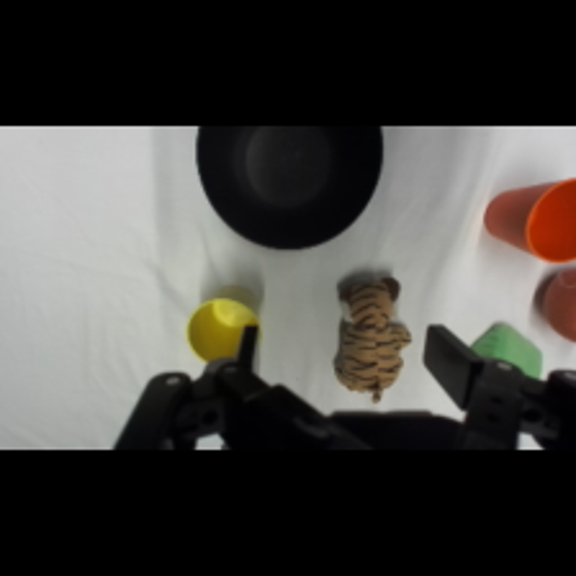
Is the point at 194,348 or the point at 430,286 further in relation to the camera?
the point at 430,286

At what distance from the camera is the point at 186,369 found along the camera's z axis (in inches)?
17.07

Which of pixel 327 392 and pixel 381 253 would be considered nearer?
pixel 381 253

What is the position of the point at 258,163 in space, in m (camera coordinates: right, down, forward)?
(-0.035, -0.146, 0.353)

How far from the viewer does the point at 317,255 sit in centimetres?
38.6

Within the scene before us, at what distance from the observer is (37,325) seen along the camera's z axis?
41.2cm

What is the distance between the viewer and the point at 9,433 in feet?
1.52

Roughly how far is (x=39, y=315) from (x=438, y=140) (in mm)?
538

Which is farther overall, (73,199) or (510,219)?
(73,199)

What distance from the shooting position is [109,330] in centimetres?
41.6

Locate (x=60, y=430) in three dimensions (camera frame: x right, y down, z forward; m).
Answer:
(-0.341, 0.208, 0.464)

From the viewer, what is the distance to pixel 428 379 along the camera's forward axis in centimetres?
44.2

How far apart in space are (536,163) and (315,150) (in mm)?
258

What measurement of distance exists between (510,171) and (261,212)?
0.967 ft

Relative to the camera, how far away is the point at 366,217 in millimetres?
374

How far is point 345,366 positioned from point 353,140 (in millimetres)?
252

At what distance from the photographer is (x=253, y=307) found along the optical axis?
37.3 centimetres

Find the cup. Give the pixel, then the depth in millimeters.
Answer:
(219, 327), 407 millimeters
